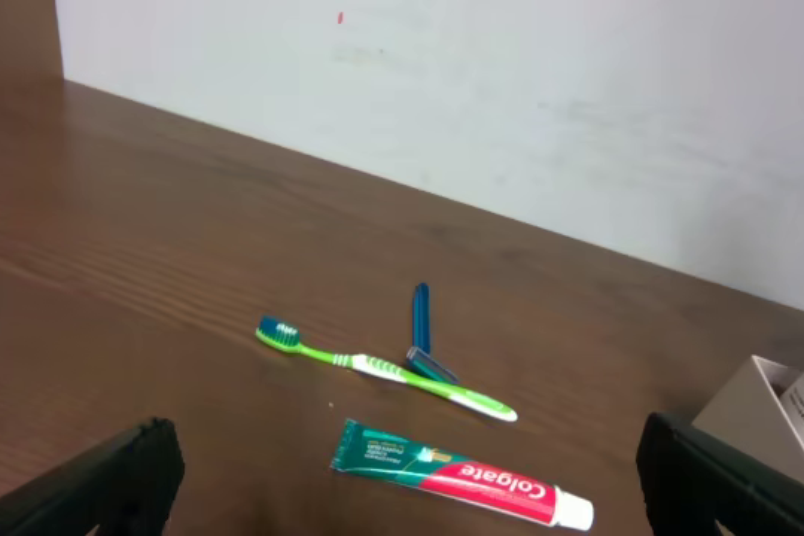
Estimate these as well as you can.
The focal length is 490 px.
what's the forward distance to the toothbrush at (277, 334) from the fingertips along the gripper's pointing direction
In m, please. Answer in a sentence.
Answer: To be level with the toothbrush at (277, 334), the gripper must still advance 0.205 m.
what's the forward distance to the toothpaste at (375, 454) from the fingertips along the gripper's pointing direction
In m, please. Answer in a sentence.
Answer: To be level with the toothpaste at (375, 454), the gripper must still advance 0.125 m.
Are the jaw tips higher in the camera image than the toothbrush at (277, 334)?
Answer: No.
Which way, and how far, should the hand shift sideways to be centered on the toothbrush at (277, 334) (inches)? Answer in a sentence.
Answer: To line the gripper up with the toothbrush at (277, 334), it needs to move 3.2 in to the left.
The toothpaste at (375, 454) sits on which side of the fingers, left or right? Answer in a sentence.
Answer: Aligning the TCP with the toothpaste at (375, 454) requires a shift to the left.
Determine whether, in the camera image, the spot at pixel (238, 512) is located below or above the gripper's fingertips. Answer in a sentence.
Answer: The spot at pixel (238, 512) appears below the gripper's fingertips in the camera image.
